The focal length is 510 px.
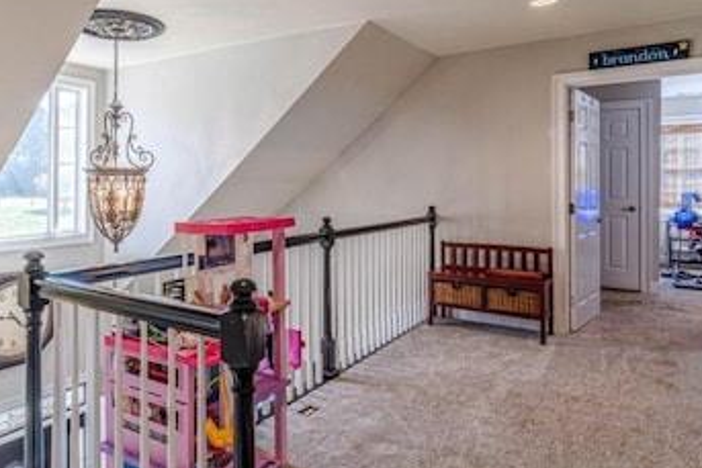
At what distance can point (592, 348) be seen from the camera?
14.2 feet

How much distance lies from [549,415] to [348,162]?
9.92 ft

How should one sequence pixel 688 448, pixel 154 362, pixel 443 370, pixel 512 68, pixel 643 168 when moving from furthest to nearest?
pixel 643 168 > pixel 512 68 > pixel 443 370 > pixel 688 448 > pixel 154 362

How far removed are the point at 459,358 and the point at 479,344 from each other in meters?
0.40

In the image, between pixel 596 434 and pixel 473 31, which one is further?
pixel 473 31

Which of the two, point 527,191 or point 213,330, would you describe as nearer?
point 213,330

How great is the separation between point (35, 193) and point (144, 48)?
1832mm

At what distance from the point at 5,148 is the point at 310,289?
1933 mm

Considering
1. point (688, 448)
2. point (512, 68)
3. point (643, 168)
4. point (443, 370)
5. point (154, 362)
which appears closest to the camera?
point (154, 362)

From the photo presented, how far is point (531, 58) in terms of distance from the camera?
4.57 m

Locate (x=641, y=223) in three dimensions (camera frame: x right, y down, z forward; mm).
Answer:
(3121, -169, 6390)

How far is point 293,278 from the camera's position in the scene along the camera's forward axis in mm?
3149

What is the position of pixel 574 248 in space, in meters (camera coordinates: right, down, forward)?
(1.78, 0.08, 4.70)

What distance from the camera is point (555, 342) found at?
4.43m

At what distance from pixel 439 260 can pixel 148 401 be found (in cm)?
381

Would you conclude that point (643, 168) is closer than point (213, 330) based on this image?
No

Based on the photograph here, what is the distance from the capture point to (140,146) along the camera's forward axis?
15.2ft

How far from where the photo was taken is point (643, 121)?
631cm

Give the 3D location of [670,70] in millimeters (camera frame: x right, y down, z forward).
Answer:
(2278, -1235, 4149)

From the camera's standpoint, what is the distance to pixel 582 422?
3063 millimetres

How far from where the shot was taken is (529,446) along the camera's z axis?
277cm

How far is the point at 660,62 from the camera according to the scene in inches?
163

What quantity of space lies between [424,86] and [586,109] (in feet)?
4.51
